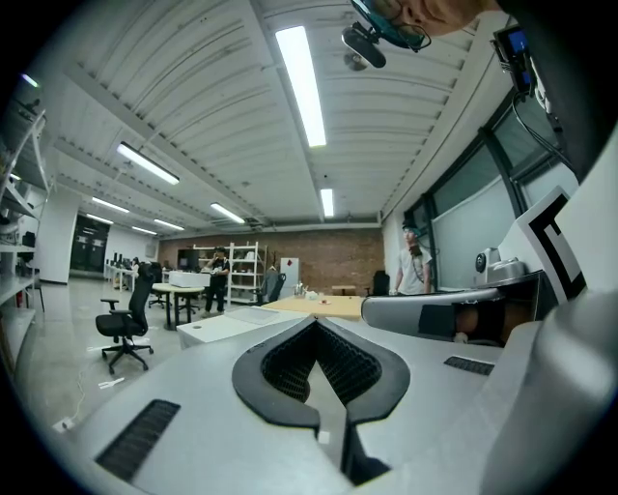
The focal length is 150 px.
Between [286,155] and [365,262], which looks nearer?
[286,155]

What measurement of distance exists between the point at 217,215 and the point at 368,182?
453.7 cm

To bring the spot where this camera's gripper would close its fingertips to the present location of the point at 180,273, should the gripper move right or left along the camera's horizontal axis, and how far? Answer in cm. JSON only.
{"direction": "left", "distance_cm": 229.3}

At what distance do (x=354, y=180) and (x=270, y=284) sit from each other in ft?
11.156

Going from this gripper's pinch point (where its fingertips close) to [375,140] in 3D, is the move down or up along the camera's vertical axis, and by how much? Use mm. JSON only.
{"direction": "up", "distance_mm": 1501}

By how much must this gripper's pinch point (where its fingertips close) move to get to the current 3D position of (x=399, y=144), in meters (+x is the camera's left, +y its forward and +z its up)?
(-1.211, 1.552, 1.498)

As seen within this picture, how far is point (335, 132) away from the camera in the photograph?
5.287ft

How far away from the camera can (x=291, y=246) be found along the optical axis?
4.715 meters

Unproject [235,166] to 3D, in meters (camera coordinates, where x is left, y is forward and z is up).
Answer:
(1.371, 2.194, 1.381)

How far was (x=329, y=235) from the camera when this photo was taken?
4.586 metres

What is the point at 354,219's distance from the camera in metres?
4.541

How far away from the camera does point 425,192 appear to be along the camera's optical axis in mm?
2341

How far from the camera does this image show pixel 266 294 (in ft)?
13.860

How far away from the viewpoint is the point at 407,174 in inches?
89.85

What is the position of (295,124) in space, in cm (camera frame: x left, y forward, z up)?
(19.6, 134.1, 134.9)

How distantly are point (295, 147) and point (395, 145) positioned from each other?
141.2 centimetres

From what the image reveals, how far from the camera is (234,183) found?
105.40 inches

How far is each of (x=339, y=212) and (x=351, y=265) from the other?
163.1 cm

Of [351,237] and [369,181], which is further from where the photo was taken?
[351,237]

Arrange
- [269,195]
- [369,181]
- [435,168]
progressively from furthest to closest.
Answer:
[269,195]
[369,181]
[435,168]

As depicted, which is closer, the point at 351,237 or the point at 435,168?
the point at 435,168

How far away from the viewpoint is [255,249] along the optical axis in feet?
13.962

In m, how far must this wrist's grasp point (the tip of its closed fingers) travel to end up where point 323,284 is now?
4.393

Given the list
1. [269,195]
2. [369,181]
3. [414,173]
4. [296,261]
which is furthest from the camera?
[296,261]

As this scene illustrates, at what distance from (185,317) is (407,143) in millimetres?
5063

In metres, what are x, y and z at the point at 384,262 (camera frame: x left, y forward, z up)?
(-2.165, 4.183, -0.511)

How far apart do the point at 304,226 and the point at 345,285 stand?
7.063ft
